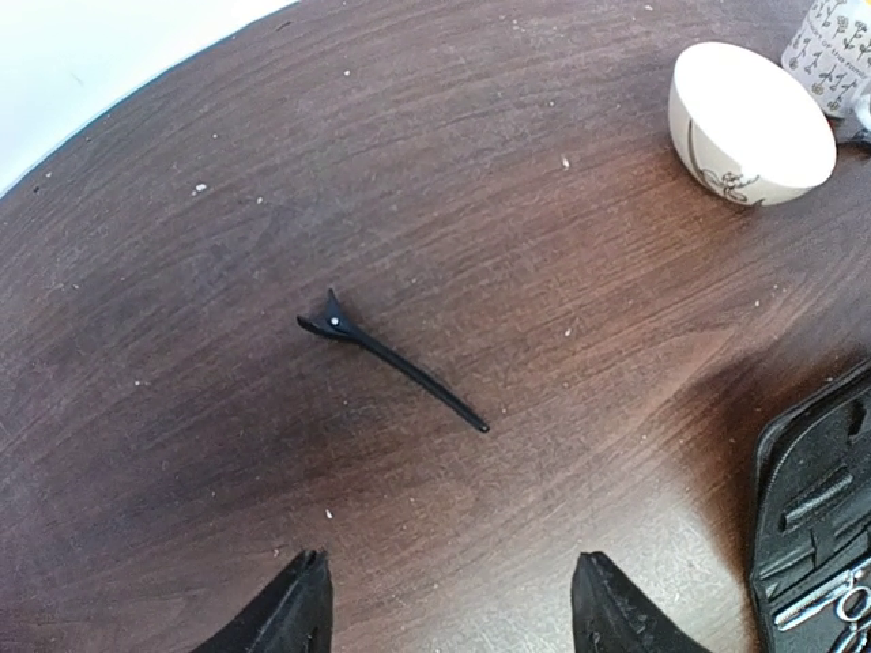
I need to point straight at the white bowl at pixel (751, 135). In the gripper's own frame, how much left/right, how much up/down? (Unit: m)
You'd move 0.168 m right and 0.109 m up.

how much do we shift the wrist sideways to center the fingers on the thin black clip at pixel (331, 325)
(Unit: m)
I'd say 0.064 m left.

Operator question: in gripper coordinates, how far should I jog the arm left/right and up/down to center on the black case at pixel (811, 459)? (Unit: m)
Go 0.181 m right and 0.040 m down.

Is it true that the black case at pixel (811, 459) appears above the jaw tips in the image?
Yes.

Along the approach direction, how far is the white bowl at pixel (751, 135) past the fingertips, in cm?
Still 16.9 cm.

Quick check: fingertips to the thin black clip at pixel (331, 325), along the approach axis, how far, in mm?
155 mm from the fingertips.

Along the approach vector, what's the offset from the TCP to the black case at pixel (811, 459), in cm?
Roughly 7.3 cm ahead of the tips.

